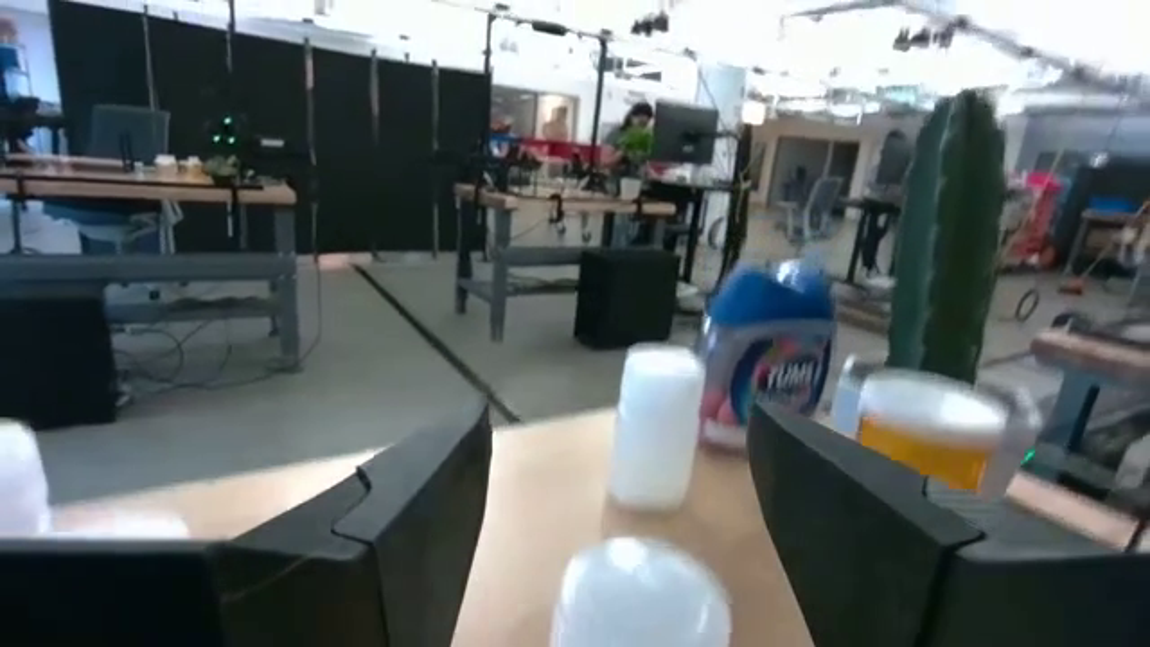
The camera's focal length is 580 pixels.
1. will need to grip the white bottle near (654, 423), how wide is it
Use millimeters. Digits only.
33
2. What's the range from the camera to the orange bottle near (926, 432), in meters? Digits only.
0.193
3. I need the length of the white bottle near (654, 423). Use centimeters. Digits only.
6.8
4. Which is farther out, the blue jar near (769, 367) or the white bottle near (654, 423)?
blue jar
